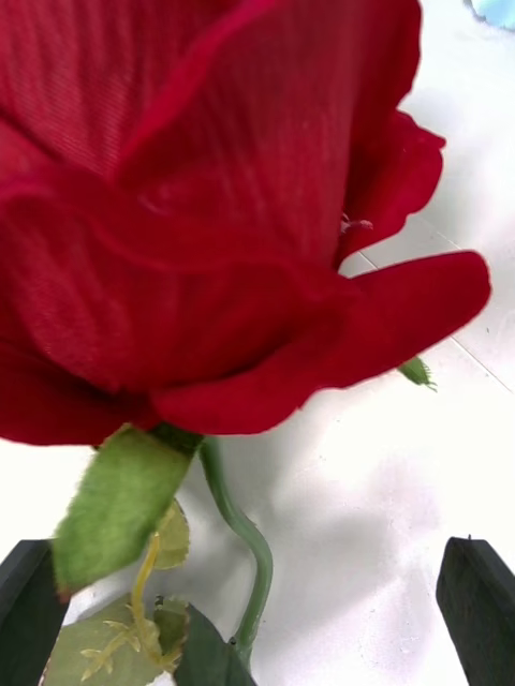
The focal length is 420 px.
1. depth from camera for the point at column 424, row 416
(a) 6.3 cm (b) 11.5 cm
(b)
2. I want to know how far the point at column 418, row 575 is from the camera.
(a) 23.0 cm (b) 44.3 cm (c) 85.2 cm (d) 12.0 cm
(d)
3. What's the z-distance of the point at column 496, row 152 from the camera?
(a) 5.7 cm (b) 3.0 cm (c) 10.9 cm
(c)
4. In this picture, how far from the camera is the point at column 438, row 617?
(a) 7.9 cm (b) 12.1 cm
(b)
